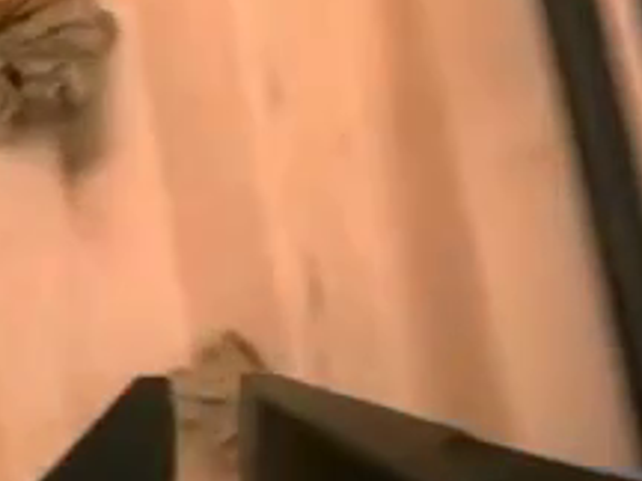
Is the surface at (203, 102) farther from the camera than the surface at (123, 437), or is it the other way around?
the surface at (203, 102)
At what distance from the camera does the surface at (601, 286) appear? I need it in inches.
17.9 inches
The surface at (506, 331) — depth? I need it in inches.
17.5 inches
